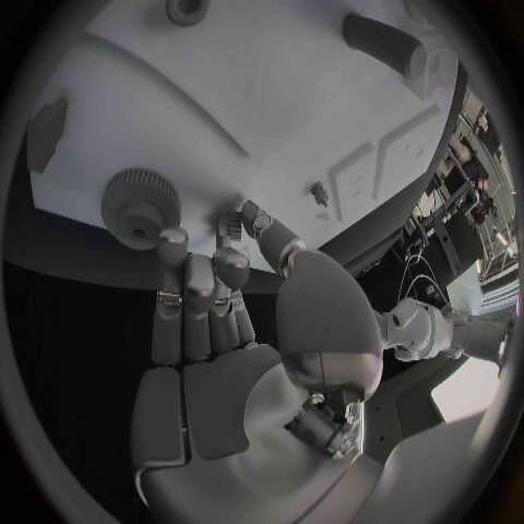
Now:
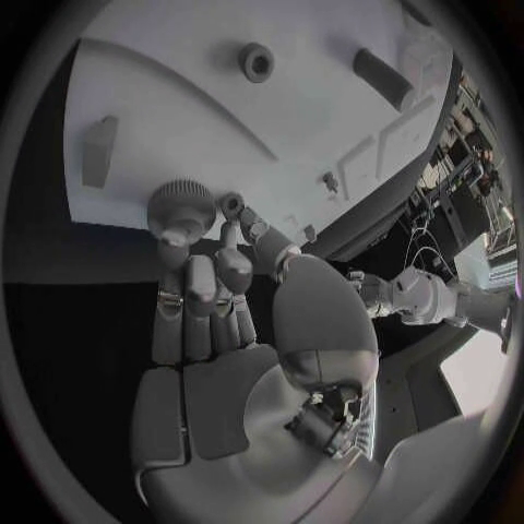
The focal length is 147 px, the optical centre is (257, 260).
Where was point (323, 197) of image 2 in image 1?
[312, 212]
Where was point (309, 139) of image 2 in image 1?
[289, 130]
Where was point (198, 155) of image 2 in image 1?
[151, 144]
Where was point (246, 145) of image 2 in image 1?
[208, 135]
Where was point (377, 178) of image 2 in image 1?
[374, 197]
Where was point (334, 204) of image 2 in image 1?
[325, 223]
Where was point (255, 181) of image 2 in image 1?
[225, 183]
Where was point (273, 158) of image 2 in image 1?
[245, 155]
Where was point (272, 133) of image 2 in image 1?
[235, 116]
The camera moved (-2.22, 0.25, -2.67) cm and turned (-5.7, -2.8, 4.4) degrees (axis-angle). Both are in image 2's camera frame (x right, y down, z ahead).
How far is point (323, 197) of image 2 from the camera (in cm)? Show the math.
In image 1: (312, 212)
Lens distortion: too large to triangulate
Estimated depth ≈ 19.5 cm
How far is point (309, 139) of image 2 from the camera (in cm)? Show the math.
In image 1: (289, 130)
Lens distortion: too large to triangulate
Estimated depth ≈ 9.4 cm
